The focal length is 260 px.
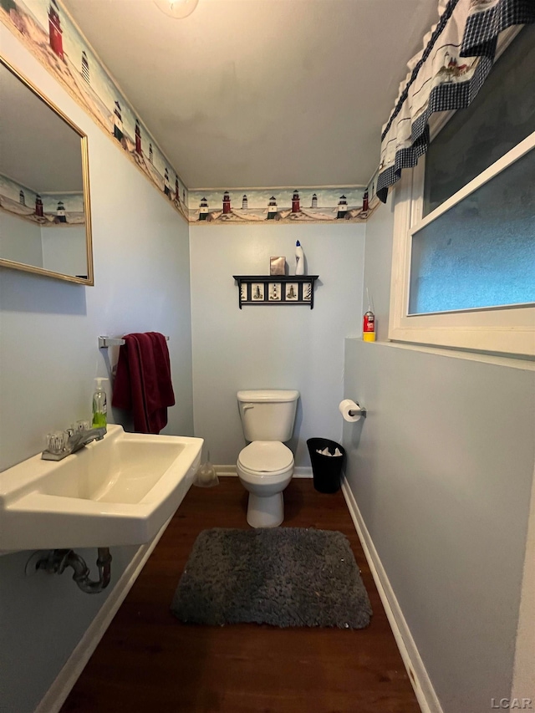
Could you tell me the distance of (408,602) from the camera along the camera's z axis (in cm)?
99

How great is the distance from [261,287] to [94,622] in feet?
6.54

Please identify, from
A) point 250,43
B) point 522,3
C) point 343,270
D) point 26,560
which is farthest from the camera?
point 343,270

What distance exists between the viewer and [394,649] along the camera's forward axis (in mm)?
1011

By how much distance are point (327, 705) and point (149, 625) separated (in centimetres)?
74

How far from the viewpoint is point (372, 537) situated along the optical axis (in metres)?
1.39

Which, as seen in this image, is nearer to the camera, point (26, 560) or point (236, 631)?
point (26, 560)

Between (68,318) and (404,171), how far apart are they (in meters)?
1.66

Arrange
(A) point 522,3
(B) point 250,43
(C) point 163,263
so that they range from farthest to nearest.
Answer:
(C) point 163,263 > (B) point 250,43 > (A) point 522,3

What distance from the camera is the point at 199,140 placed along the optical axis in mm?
1479

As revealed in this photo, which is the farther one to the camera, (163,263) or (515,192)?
(163,263)

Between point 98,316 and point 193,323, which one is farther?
point 193,323

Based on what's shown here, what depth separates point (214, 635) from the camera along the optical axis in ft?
3.51

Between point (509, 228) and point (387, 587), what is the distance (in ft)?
4.91

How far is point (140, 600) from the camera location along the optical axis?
1191 millimetres

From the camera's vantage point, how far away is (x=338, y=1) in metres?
0.84

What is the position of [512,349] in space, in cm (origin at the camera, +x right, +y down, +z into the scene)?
(63, -2, 67)

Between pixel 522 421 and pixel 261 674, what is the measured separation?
124 cm

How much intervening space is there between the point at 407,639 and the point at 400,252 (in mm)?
1700

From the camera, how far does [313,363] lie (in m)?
2.09

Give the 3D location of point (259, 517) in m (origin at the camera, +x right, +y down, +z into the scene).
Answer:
(-0.05, 1.01, 1.61)

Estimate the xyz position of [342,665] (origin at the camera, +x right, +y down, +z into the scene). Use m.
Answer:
(0.28, 1.17, 0.97)

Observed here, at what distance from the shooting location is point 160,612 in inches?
45.2
